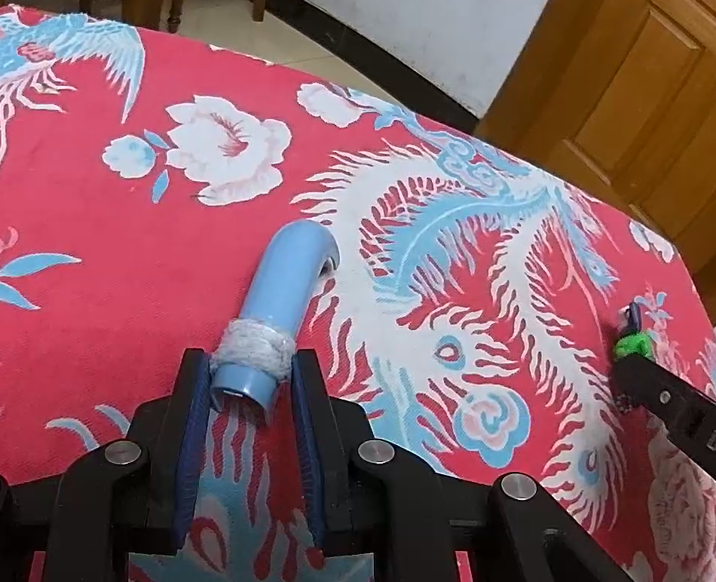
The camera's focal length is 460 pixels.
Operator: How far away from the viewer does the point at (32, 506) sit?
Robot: 2.4 in.
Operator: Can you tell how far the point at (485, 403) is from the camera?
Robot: 6.6 in.
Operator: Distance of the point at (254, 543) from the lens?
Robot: 4.2 in.
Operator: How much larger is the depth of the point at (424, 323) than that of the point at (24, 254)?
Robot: 2.1 in.
